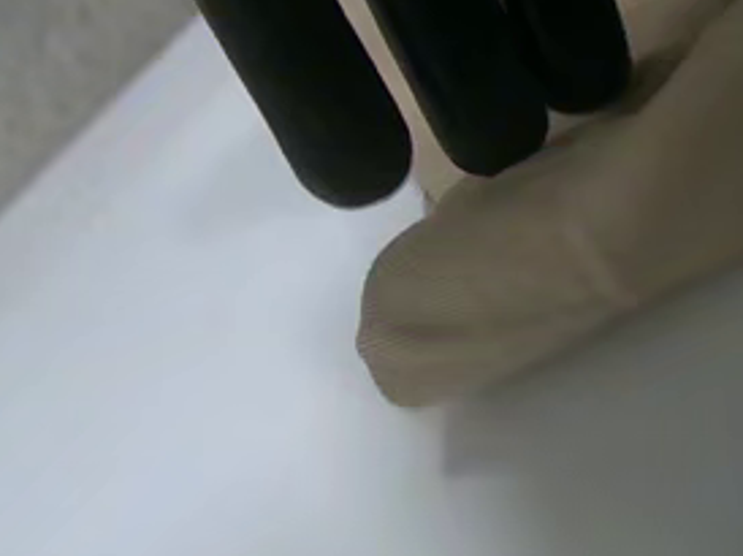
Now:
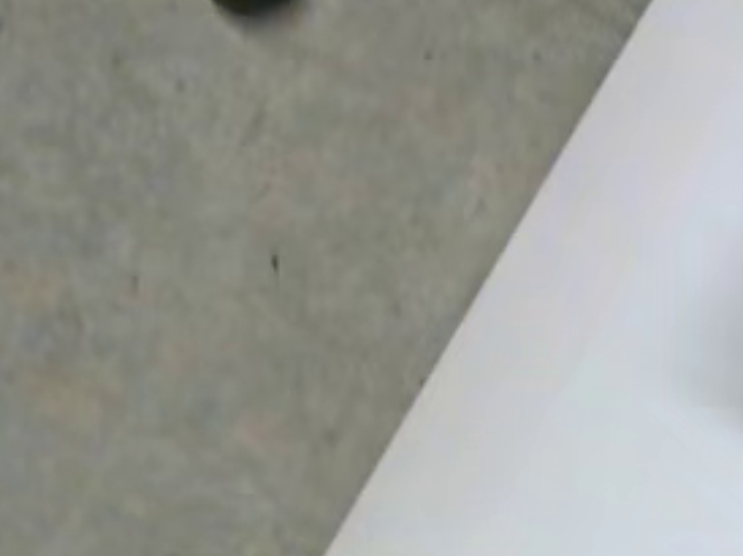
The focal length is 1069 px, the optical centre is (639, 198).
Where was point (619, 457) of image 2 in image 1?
[57, 437]
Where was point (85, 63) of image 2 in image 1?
out of view
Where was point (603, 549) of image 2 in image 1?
[6, 540]
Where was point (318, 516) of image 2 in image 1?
out of view
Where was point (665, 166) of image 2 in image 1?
[197, 139]
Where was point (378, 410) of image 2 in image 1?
out of view
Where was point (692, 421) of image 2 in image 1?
[150, 397]
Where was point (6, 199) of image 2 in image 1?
out of view
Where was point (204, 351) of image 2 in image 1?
out of view
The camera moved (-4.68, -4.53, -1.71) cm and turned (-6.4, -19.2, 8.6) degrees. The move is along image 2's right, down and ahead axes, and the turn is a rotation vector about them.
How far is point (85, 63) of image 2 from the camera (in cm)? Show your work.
Match in image 1: out of view, so can't triangulate
Depth by eye ≈ 49.7 cm
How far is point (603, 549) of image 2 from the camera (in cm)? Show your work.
Match in image 1: (6, 540)
Lens distortion: too large to triangulate
Depth by eye ≈ 39.3 cm
